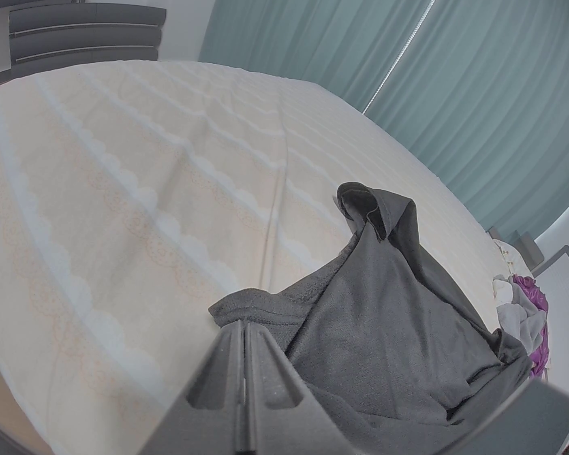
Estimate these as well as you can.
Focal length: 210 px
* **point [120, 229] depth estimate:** 114 mm.
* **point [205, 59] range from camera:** 1615 mm.
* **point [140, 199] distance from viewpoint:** 134 mm.
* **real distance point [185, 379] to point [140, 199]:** 127 mm.
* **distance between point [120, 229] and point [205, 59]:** 2332 mm.
